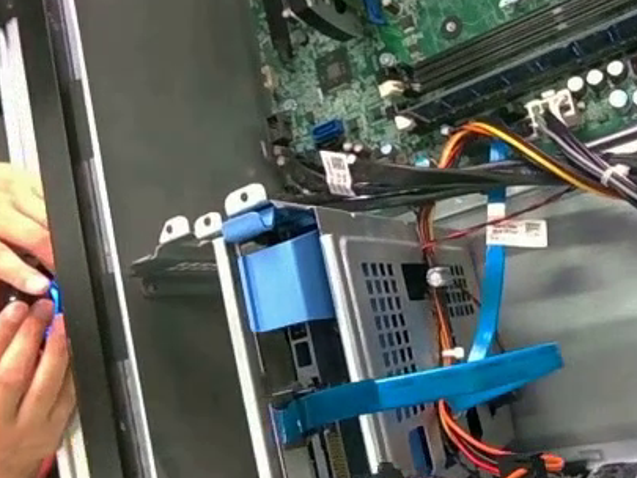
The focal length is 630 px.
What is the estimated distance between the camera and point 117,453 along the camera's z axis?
0.217 metres

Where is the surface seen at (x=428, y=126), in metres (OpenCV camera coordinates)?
(0.057, -0.058, 0.320)

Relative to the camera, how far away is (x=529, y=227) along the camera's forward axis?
0.842 ft

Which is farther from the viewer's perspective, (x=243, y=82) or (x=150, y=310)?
(x=243, y=82)

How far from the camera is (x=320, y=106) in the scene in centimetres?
36.6

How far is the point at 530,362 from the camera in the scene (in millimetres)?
166

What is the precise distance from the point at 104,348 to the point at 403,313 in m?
0.110

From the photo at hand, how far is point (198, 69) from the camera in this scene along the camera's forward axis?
0.331 meters

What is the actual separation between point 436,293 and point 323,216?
74mm

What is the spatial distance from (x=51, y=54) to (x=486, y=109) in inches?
7.61

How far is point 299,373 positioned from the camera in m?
0.201

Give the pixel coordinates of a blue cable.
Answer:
[486,274]

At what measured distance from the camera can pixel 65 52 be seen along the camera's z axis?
249mm

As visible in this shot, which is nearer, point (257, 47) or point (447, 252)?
point (447, 252)

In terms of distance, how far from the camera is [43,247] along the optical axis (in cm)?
47.7

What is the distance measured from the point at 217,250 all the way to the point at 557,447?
7.92 inches

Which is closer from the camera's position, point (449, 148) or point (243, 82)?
point (449, 148)

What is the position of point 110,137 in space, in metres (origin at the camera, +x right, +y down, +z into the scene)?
(-0.080, -0.039, 0.249)
